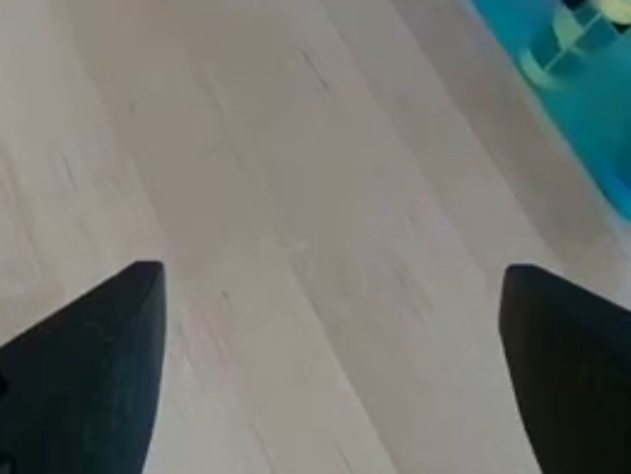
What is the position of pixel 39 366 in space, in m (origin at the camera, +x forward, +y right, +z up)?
(0.072, -0.025, -0.012)

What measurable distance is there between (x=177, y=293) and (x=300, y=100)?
12.5 cm

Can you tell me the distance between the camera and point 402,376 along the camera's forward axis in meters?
0.337

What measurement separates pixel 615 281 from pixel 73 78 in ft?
0.938

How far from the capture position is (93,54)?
1.136ft

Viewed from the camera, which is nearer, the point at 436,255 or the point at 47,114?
the point at 47,114

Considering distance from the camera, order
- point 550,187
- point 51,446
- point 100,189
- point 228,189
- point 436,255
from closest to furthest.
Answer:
point 51,446 → point 100,189 → point 228,189 → point 436,255 → point 550,187

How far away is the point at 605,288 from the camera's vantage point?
16.07 inches

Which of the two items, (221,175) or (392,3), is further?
(392,3)

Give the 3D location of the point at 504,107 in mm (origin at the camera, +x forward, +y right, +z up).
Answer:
(443, 105, 73)

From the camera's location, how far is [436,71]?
1.423ft

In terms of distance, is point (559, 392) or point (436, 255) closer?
point (559, 392)

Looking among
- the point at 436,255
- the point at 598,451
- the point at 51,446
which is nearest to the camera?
the point at 51,446

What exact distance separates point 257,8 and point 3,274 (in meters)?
0.195

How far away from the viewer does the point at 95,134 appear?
328 mm

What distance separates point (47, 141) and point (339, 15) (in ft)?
0.601

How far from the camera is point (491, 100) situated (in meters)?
0.442

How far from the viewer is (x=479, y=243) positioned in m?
0.389

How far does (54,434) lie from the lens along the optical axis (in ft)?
0.215

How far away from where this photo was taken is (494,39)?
0.467 meters

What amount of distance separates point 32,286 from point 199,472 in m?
0.091

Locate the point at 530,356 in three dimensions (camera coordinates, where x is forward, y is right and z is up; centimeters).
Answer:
(10.1, 2.7, -1.5)

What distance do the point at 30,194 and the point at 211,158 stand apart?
0.266ft
